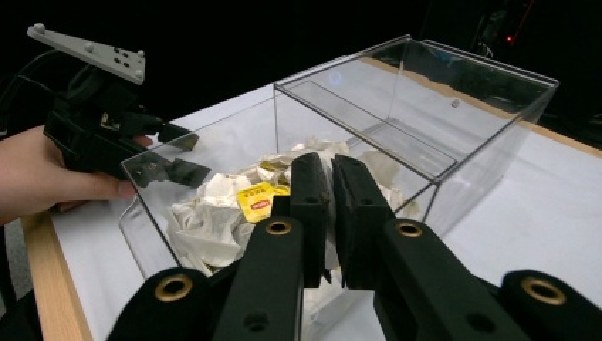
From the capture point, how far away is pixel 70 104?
238 mm

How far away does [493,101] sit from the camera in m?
0.30

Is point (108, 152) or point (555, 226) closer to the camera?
point (108, 152)

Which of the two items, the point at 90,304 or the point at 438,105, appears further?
the point at 438,105

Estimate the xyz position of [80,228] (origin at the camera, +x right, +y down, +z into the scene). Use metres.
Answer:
(-0.203, 0.053, 0.283)

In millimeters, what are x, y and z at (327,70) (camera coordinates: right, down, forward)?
(24, -91, 281)

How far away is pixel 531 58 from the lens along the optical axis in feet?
4.99

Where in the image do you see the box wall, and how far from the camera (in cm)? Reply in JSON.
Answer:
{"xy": [426, 107], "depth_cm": 36.1}

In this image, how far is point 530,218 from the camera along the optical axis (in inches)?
11.45

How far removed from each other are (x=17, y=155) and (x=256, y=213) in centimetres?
20.2

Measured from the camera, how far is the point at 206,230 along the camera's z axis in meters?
0.20

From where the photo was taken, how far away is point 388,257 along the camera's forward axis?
0.222 ft

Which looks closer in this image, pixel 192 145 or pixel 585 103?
pixel 192 145

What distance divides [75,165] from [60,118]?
49mm

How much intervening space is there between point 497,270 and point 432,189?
0.14 metres

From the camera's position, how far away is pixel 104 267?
0.830ft

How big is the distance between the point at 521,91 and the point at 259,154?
0.802 ft

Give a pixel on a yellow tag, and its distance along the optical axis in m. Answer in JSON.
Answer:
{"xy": [257, 203], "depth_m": 0.228}

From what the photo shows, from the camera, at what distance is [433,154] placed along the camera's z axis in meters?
0.34
